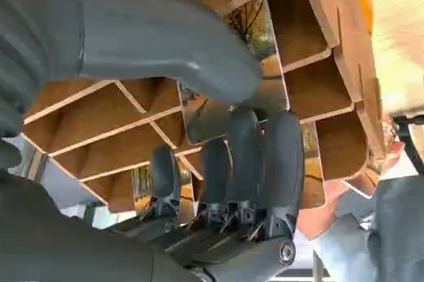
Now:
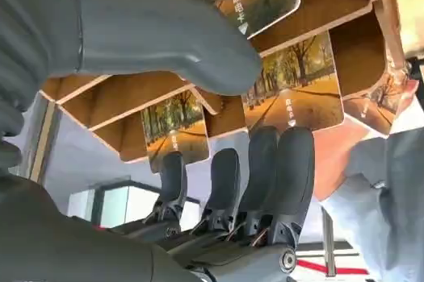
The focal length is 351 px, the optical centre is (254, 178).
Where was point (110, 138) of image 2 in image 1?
[99, 189]
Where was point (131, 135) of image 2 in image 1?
[119, 187]
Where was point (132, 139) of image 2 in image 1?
[121, 191]
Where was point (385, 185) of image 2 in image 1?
[374, 227]
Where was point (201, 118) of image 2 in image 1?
[189, 182]
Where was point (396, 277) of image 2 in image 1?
out of view
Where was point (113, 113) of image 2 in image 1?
[103, 168]
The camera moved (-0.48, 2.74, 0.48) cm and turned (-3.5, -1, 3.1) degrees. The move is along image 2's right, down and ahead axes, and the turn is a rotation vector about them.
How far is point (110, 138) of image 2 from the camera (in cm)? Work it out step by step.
Match in image 1: (99, 189)
Lens distortion: small
Corrected for the turn = (99, 189) rotated by (3.5, 1, -3.1) degrees = (107, 176)
Parallax in y = 176 − 138 = 38 px
Pixels from centre = 176 − 178 = -2 px
Depth = (focal length × move down − pixels from centre × move ahead) ÷ parallax = (351 × 2.74 − (-2) × 0.48) ÷ 38 = (961.74 − (-0.96)) ÷ 38 = 962.7 ÷ 38 = 25.3 cm
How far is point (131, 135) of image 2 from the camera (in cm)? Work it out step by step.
Match in image 1: (119, 187)
Lens distortion: small
Corrected for the turn = (119, 187) rotated by (3.5, 1, -3.1) degrees = (126, 173)
Parallax in y = 173 − 135 = 38 px
Pixels from centre = 173 − 178 = -5 px
Depth = (focal length × move down − pixels from centre × move ahead) ÷ parallax = (351 × 2.74 − (-5) × 0.48) ÷ 38 = (961.74 − (-2.4)) ÷ 38 = 964.14 ÷ 38 = 25.4 cm
